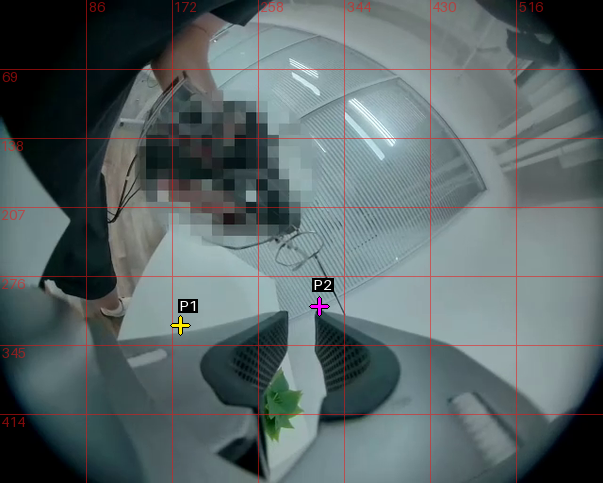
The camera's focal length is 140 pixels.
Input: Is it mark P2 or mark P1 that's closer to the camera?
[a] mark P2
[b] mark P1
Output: [b] mark P1
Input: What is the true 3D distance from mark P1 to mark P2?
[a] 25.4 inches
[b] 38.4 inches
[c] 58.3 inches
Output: [a] 25.4 inches
